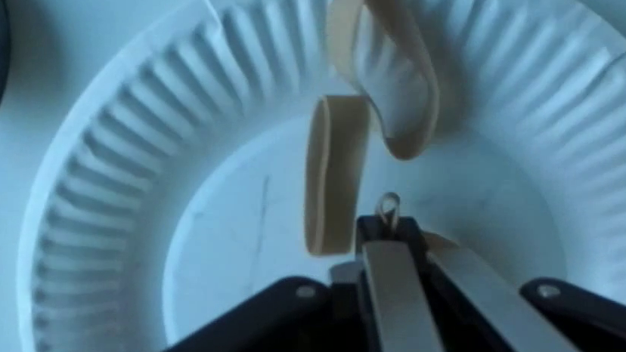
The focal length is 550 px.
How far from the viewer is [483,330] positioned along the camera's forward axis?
108mm

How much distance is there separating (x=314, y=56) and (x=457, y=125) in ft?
0.171

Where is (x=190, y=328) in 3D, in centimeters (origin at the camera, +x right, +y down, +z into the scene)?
(-4.4, 5.4, 19.4)

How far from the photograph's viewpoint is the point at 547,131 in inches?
7.08

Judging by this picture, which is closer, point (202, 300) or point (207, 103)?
point (207, 103)

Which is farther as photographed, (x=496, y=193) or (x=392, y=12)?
(x=496, y=193)

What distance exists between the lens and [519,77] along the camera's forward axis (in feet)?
0.564

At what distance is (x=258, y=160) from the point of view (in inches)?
7.05

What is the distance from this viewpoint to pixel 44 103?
0.567 ft

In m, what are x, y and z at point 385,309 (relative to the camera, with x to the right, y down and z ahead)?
(0.014, 0.025, 0.106)

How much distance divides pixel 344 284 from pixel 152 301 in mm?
89

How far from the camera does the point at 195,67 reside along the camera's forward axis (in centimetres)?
16.2

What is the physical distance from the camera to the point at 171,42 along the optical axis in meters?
0.158

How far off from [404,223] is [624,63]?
81mm

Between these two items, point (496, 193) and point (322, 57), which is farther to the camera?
point (496, 193)

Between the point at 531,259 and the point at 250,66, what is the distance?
0.377 feet

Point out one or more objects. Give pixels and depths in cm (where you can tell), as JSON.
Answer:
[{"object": "plate", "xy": [105, 189], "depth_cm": 17.6}, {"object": "curled band", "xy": [343, 37]}, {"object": "elongated band", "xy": [340, 174]}]

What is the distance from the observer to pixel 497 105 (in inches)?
6.99
